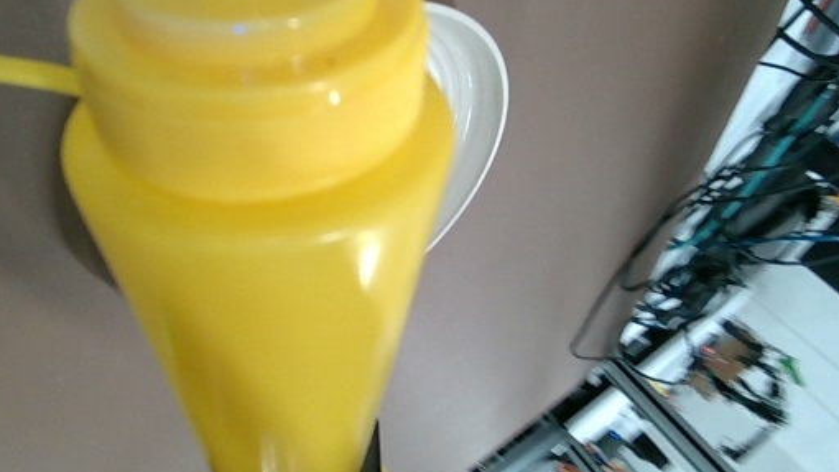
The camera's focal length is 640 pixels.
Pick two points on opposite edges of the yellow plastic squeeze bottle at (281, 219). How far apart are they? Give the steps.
Actual size ~ 5.3 cm
Opposite edges: (81, 209), (429, 227)
Size in the image = sqrt((429 - 81)**2 + (227 - 209)**2) = 348 px
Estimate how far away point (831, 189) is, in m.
0.792
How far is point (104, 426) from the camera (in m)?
0.362
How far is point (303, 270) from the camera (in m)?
0.087
